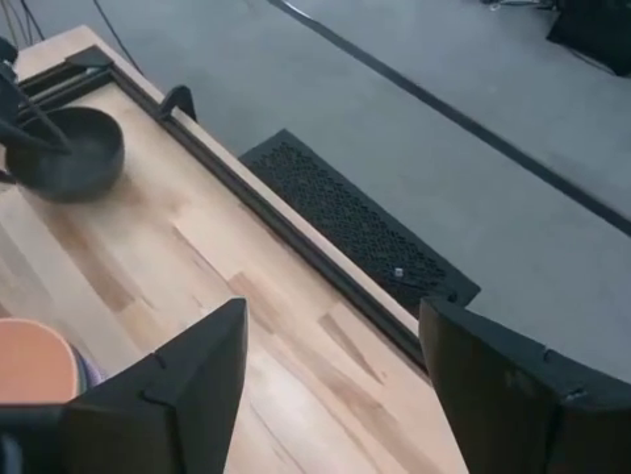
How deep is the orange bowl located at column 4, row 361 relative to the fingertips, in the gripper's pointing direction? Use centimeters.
20.8 cm
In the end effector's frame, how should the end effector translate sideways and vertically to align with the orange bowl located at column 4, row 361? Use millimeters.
left: 260 mm and down: 171 mm
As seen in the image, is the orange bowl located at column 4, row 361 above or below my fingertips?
below
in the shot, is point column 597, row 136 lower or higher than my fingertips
higher
